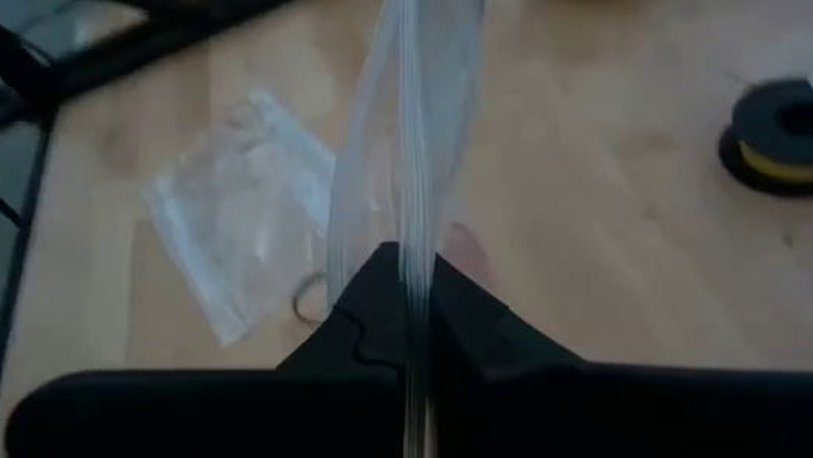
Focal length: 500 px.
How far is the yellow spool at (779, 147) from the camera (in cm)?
30.2
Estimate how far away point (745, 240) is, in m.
0.290
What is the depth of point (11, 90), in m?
0.617
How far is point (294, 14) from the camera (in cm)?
55.8
